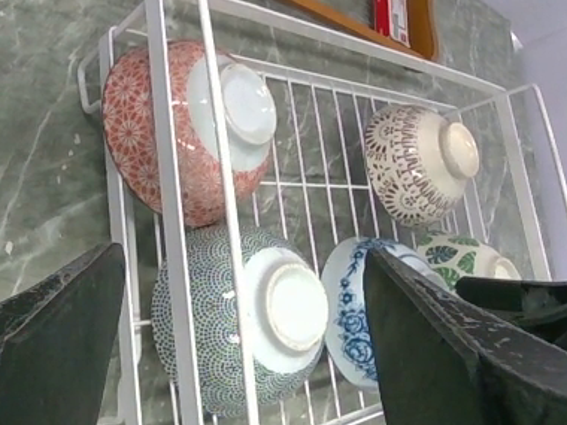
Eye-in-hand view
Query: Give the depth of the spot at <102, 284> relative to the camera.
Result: 13.3 cm
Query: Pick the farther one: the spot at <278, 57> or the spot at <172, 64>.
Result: The spot at <278, 57>
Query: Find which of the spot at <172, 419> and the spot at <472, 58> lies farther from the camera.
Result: The spot at <472, 58>
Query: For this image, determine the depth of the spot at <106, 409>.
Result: 34.0 cm
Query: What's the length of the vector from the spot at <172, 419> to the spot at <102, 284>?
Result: 26.6 cm
